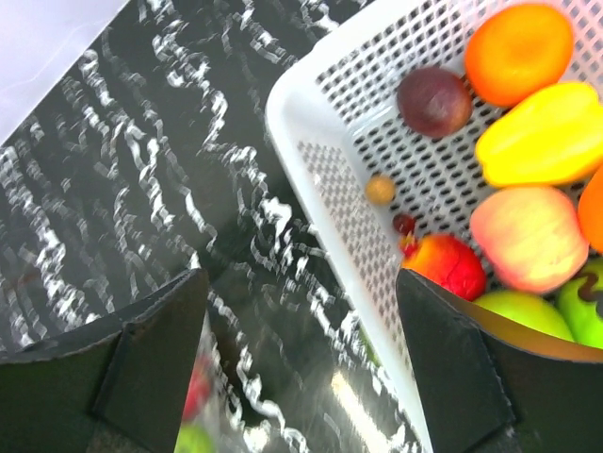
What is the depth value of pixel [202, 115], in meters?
Estimated at 0.442 meters.
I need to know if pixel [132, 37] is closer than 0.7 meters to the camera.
yes
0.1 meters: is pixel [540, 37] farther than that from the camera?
yes
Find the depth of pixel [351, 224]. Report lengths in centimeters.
About 31.0 centimeters.
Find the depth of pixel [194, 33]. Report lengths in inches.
It's roughly 17.6 inches from the lens.
